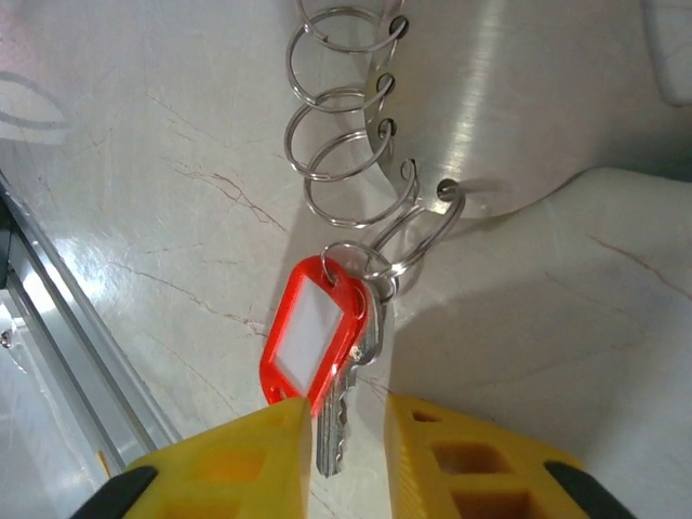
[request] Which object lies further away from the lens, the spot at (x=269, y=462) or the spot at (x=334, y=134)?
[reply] spot at (x=334, y=134)
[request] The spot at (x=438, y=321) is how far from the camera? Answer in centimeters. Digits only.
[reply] 8.5
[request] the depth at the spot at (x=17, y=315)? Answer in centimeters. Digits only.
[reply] 24.3
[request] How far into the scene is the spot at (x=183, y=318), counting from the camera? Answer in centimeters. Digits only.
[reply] 14.1
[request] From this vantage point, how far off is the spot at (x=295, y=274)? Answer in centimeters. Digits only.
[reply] 10.5
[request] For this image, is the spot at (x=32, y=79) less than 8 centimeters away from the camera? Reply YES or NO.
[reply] NO.
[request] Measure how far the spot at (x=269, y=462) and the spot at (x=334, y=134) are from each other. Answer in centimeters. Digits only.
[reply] 6.8
